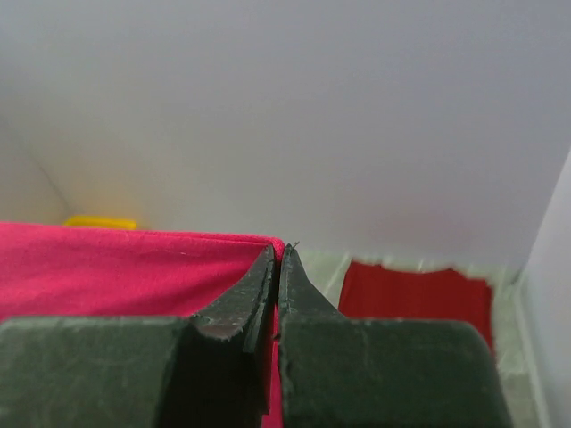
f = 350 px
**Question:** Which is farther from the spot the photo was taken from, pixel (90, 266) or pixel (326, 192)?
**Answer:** pixel (326, 192)

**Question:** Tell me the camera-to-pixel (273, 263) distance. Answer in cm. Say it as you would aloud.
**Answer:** twelve centimetres

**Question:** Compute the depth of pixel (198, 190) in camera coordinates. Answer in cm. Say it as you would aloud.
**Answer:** eighty-four centimetres

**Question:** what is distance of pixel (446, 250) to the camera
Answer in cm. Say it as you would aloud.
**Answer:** seventy-five centimetres

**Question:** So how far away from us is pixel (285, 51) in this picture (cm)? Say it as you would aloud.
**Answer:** fifty-eight centimetres

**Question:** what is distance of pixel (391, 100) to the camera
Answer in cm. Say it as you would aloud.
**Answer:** fifty-eight centimetres

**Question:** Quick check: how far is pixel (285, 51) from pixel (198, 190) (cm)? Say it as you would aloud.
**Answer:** forty centimetres

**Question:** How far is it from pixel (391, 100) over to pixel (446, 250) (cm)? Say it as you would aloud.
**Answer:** thirty-six centimetres

